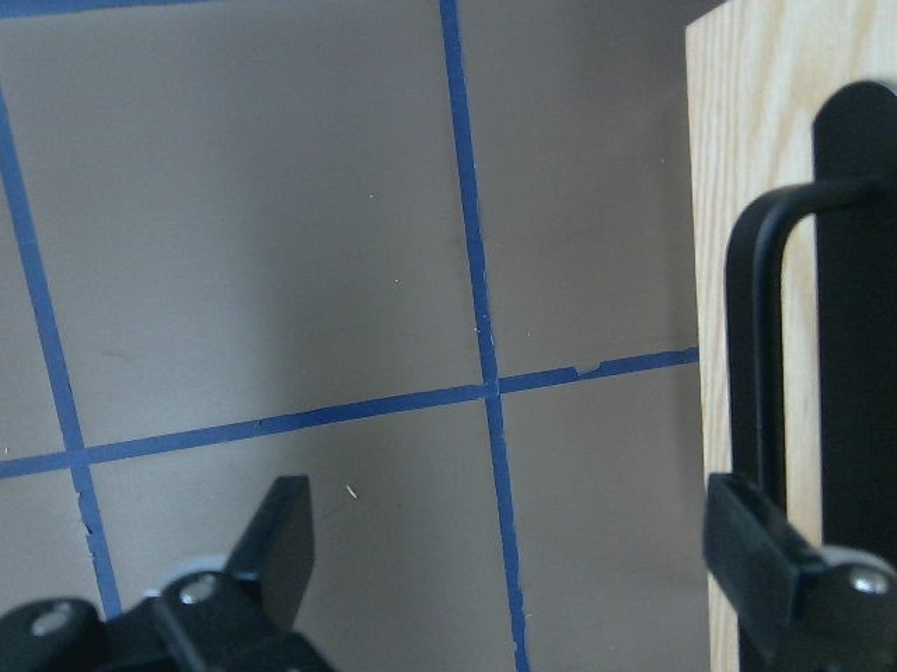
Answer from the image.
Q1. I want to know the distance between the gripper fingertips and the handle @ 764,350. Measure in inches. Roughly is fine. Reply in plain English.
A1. Measured at the fingertips, my distance to the handle @ 764,350 is 3 inches.

